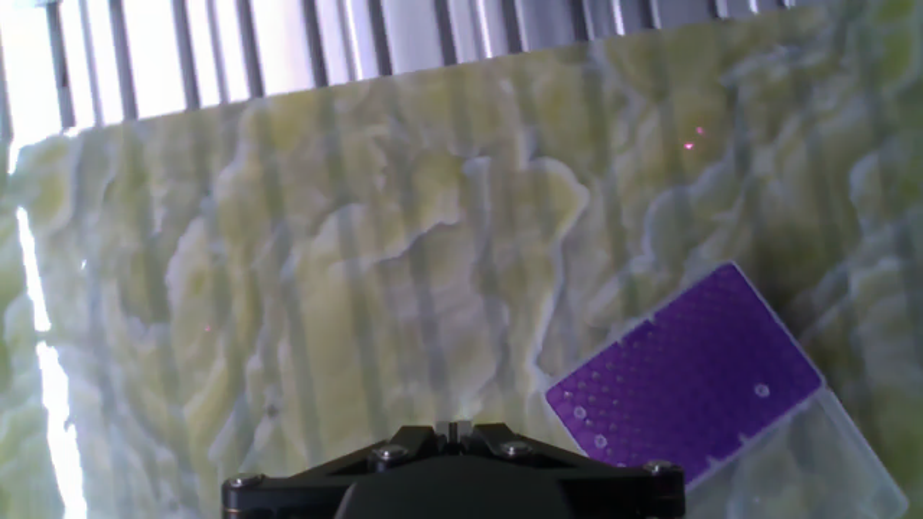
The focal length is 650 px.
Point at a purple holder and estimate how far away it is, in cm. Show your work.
Location: (707, 374)
Edge pixels: (638, 325), (732, 455)
Size in pixels = sqrt((732 - 638)^2 + (455 - 325)^2) = 160 px
Real size: about 8.0 cm
Distance = focal length * real size / size in pixels = 650 * 8.0 / 160 = 32.5 cm
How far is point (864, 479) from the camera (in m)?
0.37
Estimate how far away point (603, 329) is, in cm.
38.1
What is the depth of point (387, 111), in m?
0.39
